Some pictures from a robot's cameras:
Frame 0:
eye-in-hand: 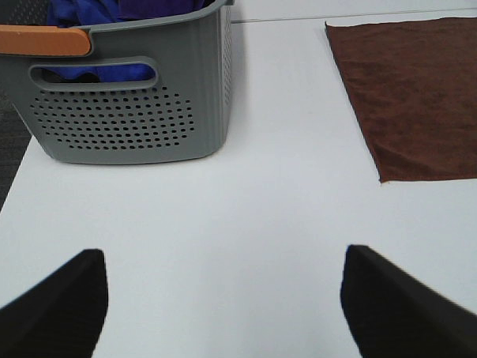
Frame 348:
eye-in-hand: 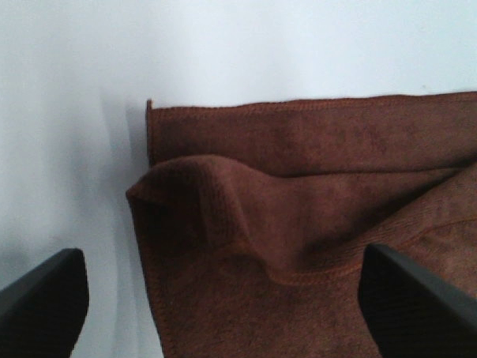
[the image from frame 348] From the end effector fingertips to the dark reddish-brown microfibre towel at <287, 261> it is seven centimetres.
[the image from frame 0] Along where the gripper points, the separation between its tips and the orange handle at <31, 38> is twenty-six centimetres.
